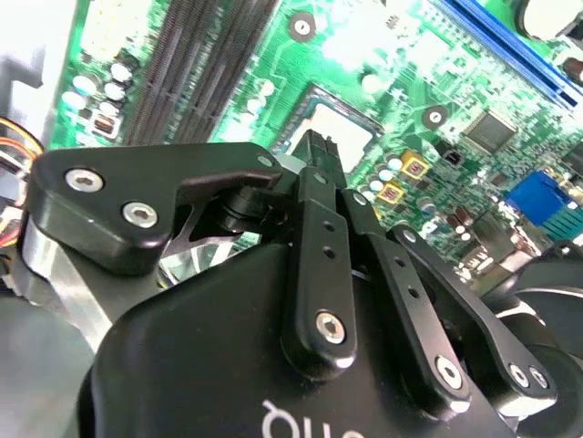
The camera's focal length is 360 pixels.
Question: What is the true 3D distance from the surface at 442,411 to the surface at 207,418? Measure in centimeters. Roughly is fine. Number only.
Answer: 4

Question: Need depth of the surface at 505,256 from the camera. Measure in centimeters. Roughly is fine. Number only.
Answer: 18

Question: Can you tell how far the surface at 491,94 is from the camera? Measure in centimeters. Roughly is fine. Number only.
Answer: 16

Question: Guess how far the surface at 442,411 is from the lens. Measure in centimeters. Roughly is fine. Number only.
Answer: 7

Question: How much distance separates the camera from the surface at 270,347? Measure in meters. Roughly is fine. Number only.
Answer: 0.06

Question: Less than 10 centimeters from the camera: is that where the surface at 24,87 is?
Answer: No

